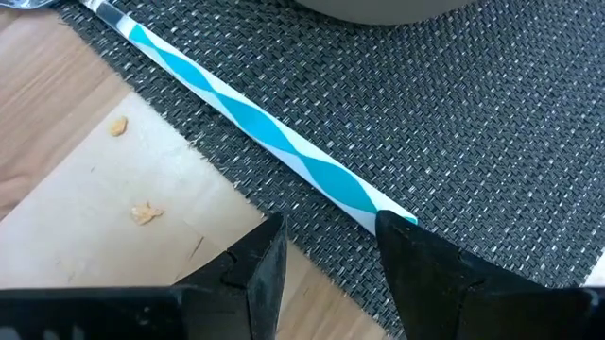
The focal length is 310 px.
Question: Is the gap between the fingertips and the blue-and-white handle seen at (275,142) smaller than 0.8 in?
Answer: No

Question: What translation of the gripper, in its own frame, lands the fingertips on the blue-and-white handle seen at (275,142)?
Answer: 0.8 in left, then 1.1 in up, then 0.6 in forward

